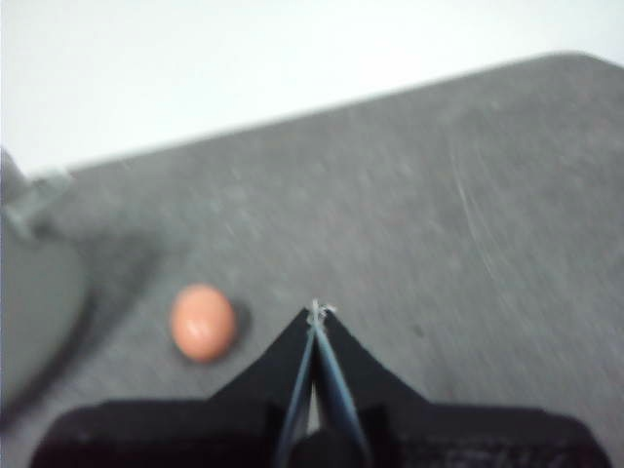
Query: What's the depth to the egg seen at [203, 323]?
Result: 0.303 metres
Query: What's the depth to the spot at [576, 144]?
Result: 0.453 metres
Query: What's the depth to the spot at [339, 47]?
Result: 0.684 metres
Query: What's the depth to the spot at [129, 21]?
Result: 0.650 metres
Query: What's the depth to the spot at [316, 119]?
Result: 0.708 metres
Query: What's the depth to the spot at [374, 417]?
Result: 0.065 metres
